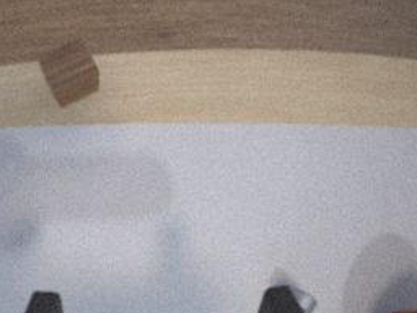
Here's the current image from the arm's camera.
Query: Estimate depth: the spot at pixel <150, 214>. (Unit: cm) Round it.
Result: Depth: 18 cm.
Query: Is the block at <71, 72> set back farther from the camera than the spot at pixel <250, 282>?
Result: no
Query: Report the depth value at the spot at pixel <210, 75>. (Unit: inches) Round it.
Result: Around 8 in.
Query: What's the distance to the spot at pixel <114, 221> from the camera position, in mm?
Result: It's 176 mm away.
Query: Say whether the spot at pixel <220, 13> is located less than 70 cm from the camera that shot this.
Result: no
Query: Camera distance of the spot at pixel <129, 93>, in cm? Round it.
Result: 19 cm or so.
